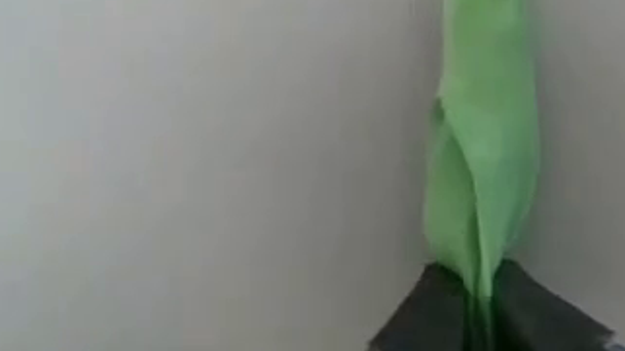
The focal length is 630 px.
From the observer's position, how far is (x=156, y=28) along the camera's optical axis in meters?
0.10

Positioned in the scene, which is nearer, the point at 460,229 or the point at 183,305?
the point at 460,229

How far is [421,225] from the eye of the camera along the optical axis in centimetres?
10.6

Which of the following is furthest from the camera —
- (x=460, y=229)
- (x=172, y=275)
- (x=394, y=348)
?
(x=172, y=275)

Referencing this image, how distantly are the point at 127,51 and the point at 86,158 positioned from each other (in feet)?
0.06

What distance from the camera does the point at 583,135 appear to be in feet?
0.33

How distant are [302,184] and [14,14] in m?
0.05

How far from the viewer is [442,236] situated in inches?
3.69

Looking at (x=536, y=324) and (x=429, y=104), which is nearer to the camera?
(x=536, y=324)

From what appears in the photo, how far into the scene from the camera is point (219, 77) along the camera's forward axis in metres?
0.10

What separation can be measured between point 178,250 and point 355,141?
0.04 metres

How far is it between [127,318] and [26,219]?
0.02 meters

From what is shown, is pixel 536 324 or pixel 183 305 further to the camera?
pixel 183 305

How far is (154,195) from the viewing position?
0.11m

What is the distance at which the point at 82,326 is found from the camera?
116 mm

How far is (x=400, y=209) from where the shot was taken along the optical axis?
0.345 feet

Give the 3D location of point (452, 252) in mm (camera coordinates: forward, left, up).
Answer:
(93, -21, -12)

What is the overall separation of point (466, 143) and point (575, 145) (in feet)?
0.09

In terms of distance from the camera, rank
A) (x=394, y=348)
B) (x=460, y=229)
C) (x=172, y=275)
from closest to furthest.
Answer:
(x=394, y=348) < (x=460, y=229) < (x=172, y=275)

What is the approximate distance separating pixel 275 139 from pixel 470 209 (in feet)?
0.11

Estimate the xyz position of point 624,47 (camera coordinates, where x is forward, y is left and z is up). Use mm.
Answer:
(95, -50, 21)

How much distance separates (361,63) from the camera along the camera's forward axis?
9.8cm

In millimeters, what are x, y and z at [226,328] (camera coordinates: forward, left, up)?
(115, 15, -27)
